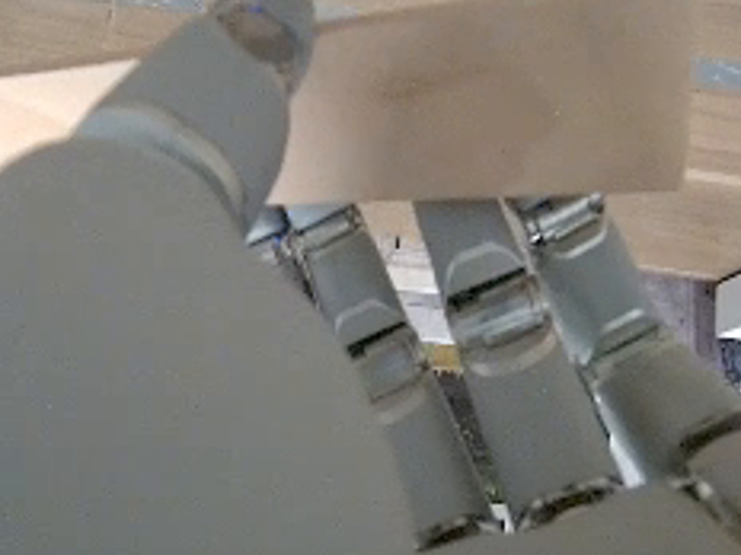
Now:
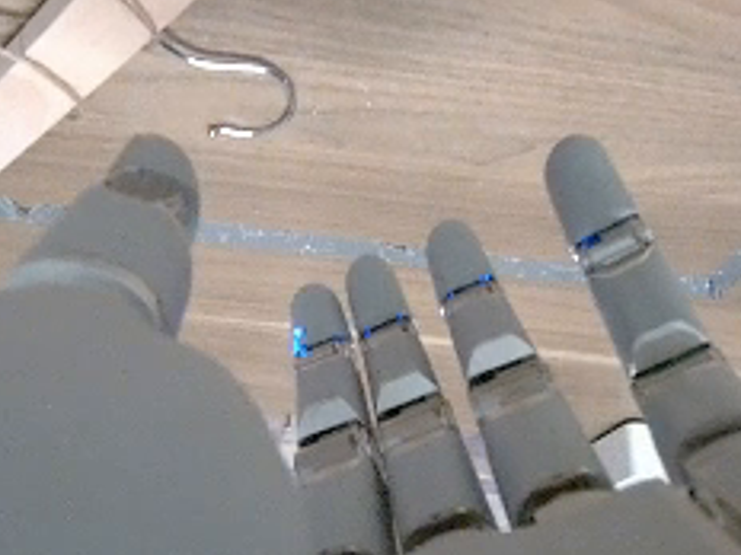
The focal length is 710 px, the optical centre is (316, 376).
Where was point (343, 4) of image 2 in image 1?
out of view
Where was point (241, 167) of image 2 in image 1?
out of view
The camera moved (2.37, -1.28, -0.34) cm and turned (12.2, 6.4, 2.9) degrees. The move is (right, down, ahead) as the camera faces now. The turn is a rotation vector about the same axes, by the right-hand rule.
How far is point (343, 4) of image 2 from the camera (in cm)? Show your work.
In image 1: out of view, so can't triangulate
Depth ~ 24.9 cm
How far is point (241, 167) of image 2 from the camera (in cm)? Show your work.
In image 1: out of view, so can't triangulate
Depth ~ 33.1 cm
